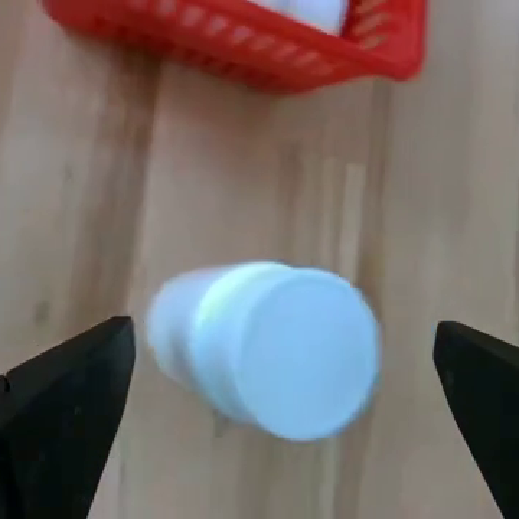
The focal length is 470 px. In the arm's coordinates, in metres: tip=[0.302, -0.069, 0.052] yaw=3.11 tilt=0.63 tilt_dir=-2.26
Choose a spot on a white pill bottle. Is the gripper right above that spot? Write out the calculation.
White pill bottle: at (268, 346)
Spot straight below the gripper: (292, 345)
Offset right in the image ≈ -0.011 m
Offset up in the image ≈ 0.000 m
Image right, in the arm's axes = (cos(yaw), sin(yaw)) = (cos(3.11), sin(3.11)) = (-1.000, 0.032)
Image up, in the arm's axes = (-sin(yaw), cos(yaw)) = (-0.032, -1.000)
Move = offset right × image right + offset up × image up = -0.011 × (-1.000, 0.032) + 0.000 × (-0.032, -1.000) = (0.011, 0.000) m
Goal = tip + move = (0.302, -0.069) + (0.011, 0.000) = (0.313, -0.069) m
Length of the move = √(0.011² + 0.000²) = 0.011 m
Lined up (within 0.02 m)? 0.011 < 0.02, so yes
